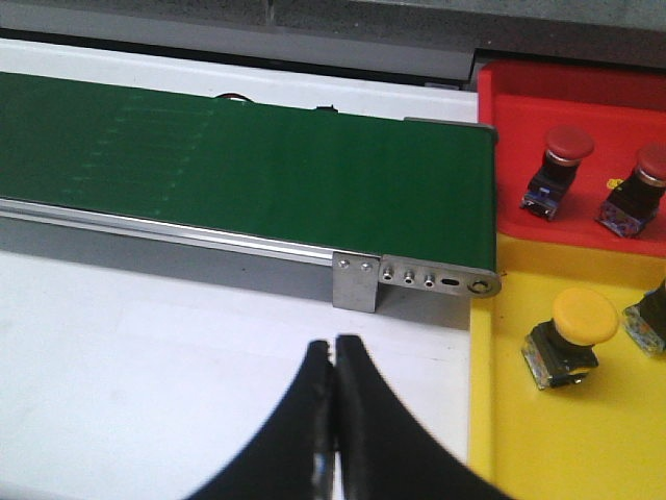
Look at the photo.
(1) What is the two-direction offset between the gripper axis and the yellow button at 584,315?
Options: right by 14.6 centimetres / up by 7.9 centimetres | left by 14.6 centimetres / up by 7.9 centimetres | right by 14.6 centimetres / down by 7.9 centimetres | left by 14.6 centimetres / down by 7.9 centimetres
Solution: right by 14.6 centimetres / down by 7.9 centimetres
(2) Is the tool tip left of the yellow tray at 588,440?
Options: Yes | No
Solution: Yes
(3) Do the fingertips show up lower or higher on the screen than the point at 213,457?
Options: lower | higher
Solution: higher
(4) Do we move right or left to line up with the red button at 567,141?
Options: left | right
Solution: right
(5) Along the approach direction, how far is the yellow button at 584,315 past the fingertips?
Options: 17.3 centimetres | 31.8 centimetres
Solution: 17.3 centimetres
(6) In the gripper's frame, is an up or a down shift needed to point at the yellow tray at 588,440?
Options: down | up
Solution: down
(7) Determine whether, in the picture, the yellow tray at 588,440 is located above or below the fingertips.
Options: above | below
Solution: below
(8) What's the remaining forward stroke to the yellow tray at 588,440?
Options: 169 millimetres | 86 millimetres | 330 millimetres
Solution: 169 millimetres
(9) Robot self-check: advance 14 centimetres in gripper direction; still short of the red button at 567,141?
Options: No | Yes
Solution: Yes
